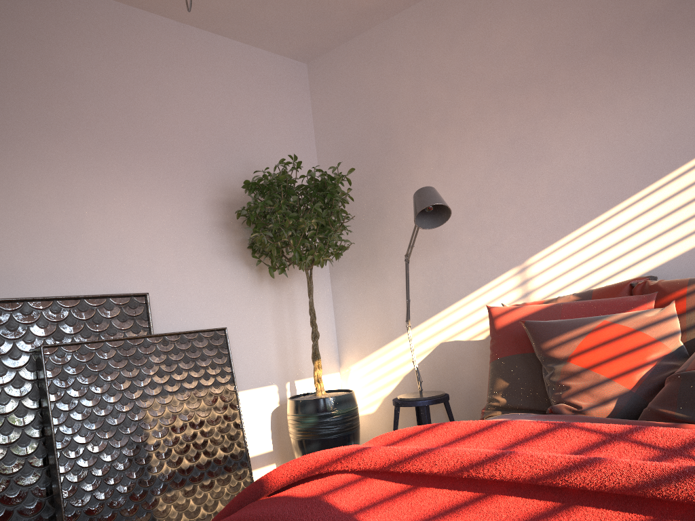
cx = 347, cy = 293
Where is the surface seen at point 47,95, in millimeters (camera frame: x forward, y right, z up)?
(3056, -1527, 1009)

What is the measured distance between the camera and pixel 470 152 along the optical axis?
11.7 feet

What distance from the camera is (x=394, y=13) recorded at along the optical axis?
3878 mm

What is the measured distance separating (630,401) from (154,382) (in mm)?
2221

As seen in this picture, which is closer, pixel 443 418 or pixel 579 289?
pixel 579 289

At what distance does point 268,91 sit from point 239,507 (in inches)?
122

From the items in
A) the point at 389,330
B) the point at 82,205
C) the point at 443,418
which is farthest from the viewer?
the point at 389,330

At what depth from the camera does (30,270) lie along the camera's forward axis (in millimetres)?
2900

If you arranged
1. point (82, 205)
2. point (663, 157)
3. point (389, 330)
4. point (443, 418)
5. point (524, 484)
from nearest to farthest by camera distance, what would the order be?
point (524, 484), point (663, 157), point (82, 205), point (443, 418), point (389, 330)

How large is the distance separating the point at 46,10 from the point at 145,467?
2.39 meters

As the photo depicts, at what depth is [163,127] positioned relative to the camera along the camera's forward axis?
11.6ft

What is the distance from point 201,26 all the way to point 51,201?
154 cm

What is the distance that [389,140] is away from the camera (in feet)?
13.0

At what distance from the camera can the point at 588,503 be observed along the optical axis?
119 cm

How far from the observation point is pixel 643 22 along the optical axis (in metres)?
2.89

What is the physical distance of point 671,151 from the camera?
2.83m

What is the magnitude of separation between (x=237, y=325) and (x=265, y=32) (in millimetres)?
1923

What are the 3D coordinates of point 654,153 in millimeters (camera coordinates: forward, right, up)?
(2876, 1470, 670)

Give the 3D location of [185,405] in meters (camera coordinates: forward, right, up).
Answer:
(3.19, -0.86, -0.59)

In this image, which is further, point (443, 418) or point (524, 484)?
point (443, 418)

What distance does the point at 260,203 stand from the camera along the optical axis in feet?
11.2

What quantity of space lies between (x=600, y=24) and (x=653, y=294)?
4.70ft

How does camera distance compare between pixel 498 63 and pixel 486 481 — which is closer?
pixel 486 481
